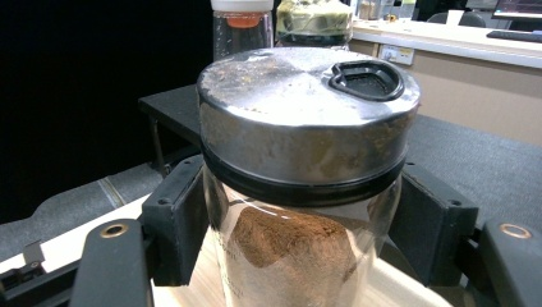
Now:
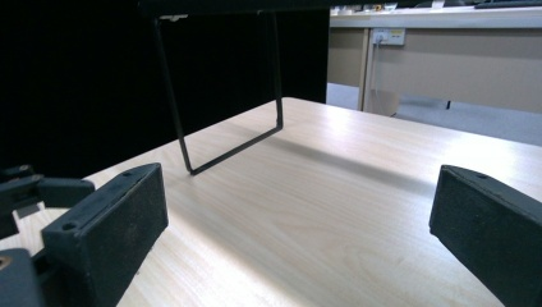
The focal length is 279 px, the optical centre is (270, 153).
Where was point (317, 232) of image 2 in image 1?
out of view
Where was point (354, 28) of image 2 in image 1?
[365, 41]
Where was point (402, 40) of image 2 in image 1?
[410, 60]
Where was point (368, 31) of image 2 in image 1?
[378, 46]
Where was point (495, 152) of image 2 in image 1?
hidden
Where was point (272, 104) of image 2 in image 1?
hidden
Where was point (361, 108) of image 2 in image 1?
hidden
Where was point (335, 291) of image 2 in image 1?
out of view
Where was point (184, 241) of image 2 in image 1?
out of view
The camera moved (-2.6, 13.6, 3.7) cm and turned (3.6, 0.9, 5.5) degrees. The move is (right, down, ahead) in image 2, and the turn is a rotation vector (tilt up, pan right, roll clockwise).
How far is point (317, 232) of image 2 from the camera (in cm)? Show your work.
In image 1: out of view, so can't triangulate
Depth ≈ 28.1 cm
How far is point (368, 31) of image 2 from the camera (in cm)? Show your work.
In image 1: (378, 46)
Lens distortion: small
With the camera's turn undone = (378, 46) rotated by (-3.6, -0.9, -5.5) degrees = (361, 57)
Disparity in y = 57 - 31 = 26 px
Pixels from centre = 57 - 153 = -96 px
Depth = (focal length * move down - pixels from centre * move ahead) / disparity = (279 * 13.6 - (-96) * 3.7) / 26 = (3794.4 - (-355.2)) / 26 = 4149.6 / 26 = 159.6 cm
